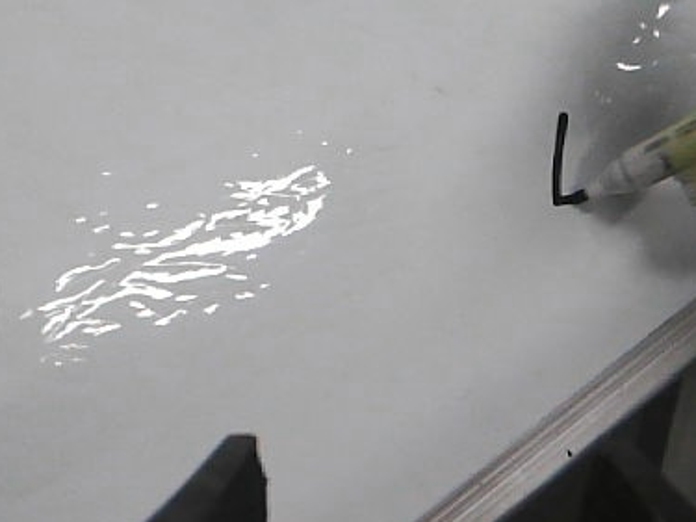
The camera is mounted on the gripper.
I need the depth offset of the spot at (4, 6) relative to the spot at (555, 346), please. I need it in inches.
-3.0 inches.
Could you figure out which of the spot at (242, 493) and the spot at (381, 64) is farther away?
The spot at (381, 64).
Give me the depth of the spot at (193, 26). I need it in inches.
10.7 inches.
